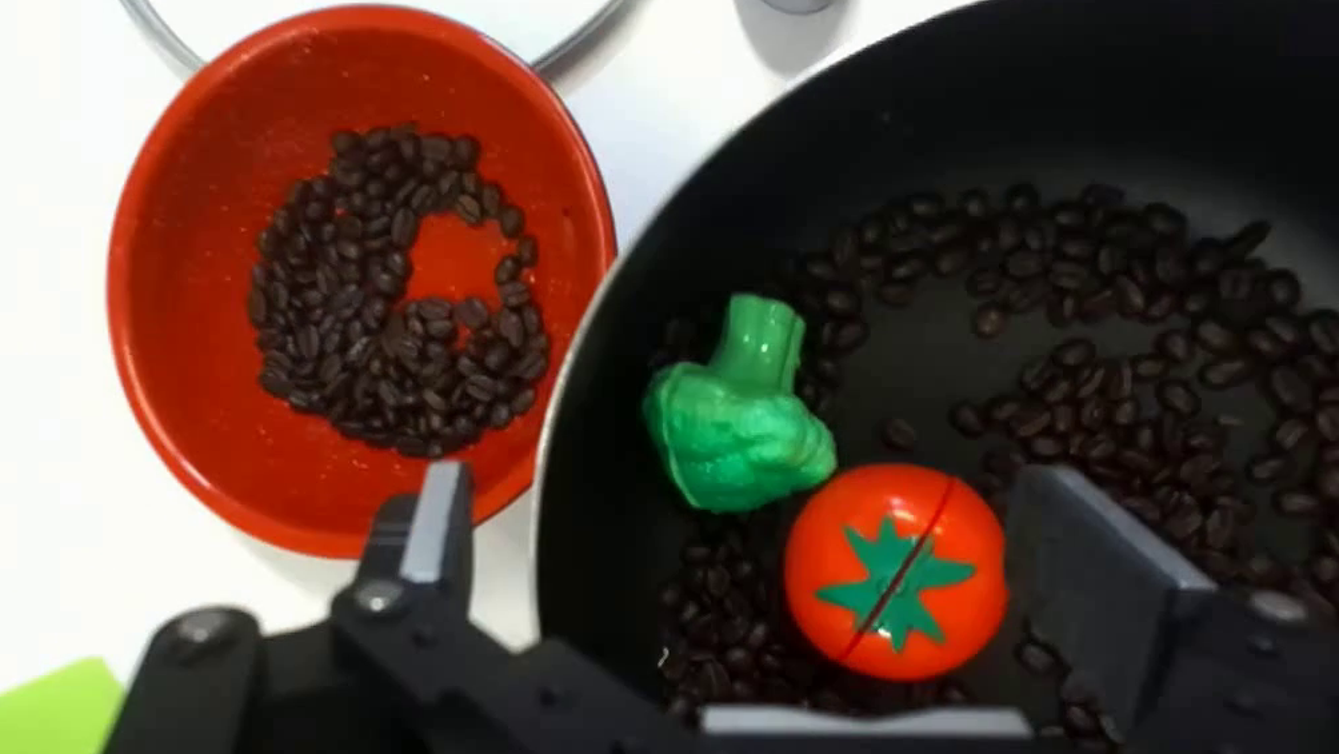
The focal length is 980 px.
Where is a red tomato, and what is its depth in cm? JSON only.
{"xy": [895, 574], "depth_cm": 24.9}
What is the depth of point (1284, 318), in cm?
27.8
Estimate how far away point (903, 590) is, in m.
0.25
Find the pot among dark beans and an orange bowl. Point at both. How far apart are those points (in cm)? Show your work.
Pot among dark beans: pixel (1084, 407), depth ≈ 29.1 cm
Orange bowl: pixel (179, 254), depth ≈ 32.6 cm
Offset in the image plane ≈ 28.7 cm
Depth offset = 32.6 - 29.1 = 3.5 cm
Total distance = √(offset in the image plane² + depth offset²) = √(28.7² + 3.5²) = 28.9 cm
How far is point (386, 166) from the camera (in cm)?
33.3
